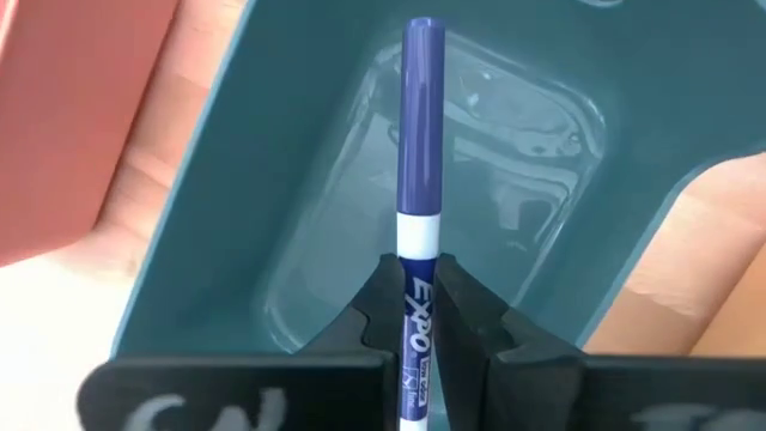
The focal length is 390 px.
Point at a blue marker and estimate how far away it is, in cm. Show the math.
Pixel: (419, 193)
Opposite edges: (398, 224), (438, 224)
Size in pixels = 438 - 398 = 40 px
True size ~ 1.0 cm
Depth = focal length * true size / size in pixels = 390 * 1.0 / 40 = 9.8 cm
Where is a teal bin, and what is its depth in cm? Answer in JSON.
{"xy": [605, 90], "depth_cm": 15.4}
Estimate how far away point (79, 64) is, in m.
0.164
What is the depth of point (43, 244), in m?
0.194
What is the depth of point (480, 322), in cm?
6.8
